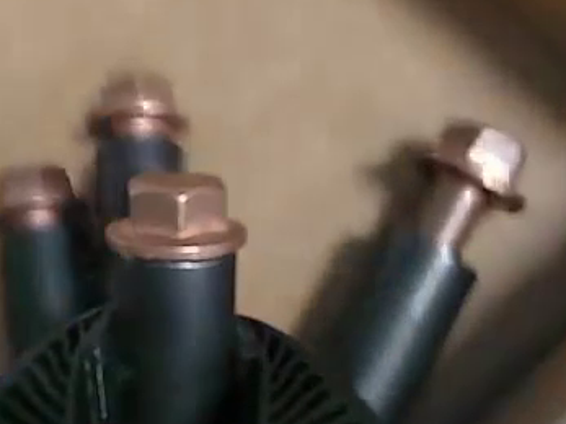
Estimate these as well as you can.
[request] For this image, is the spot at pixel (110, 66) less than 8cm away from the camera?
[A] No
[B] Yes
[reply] A
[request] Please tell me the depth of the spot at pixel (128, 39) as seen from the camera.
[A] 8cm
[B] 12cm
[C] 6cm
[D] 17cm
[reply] D
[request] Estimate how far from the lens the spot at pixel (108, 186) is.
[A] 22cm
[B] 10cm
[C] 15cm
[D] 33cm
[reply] C
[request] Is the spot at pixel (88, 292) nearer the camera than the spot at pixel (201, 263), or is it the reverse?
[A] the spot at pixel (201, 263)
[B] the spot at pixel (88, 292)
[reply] A
